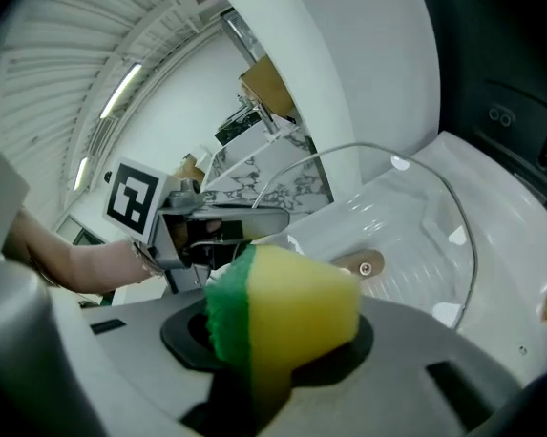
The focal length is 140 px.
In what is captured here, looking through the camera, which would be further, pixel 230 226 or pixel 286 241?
pixel 286 241

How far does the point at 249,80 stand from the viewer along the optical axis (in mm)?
800

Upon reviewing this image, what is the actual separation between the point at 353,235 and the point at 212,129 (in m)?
3.85

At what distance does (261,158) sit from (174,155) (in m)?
4.01

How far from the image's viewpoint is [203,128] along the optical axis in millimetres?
2877

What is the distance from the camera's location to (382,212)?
0.18 metres

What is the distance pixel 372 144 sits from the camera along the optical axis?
18.5 centimetres

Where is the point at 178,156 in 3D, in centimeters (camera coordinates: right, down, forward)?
(-253.8, -164.0, 322.0)

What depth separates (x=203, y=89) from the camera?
2254 millimetres

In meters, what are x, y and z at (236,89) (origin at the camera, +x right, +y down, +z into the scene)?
(-0.776, -2.780, 2.363)

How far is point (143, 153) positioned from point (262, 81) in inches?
161.29

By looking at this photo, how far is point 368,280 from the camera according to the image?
0.18m

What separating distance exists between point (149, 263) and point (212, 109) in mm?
3747

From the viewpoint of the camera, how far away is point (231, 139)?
3.697 ft

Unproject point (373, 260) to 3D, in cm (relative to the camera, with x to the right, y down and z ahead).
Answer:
(13.4, 5.7, 17.0)

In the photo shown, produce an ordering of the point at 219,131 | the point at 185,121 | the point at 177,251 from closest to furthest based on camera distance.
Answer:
1. the point at 177,251
2. the point at 219,131
3. the point at 185,121

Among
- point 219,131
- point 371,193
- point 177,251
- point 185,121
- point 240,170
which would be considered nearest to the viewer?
point 177,251

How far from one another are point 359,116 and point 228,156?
827 millimetres

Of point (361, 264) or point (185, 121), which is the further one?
point (185, 121)

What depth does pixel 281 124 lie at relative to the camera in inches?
22.22

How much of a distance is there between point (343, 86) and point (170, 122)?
4130mm

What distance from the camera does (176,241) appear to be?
0.13m

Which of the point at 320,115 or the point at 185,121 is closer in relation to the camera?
the point at 320,115
